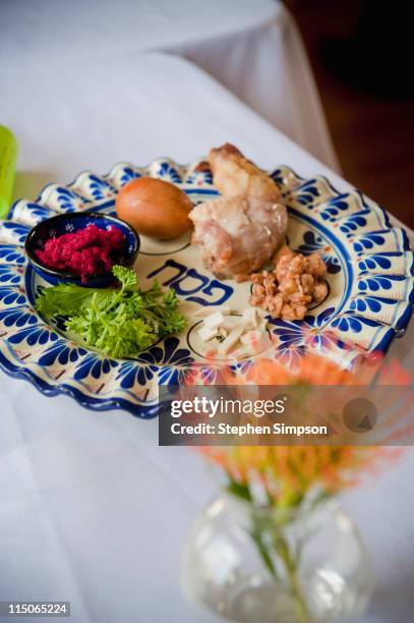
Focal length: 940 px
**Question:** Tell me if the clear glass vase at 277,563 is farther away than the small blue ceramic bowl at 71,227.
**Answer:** No

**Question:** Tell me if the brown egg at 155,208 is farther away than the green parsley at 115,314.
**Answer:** Yes

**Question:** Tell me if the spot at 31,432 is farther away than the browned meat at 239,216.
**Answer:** No

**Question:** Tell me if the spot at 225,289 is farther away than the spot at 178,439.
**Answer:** Yes

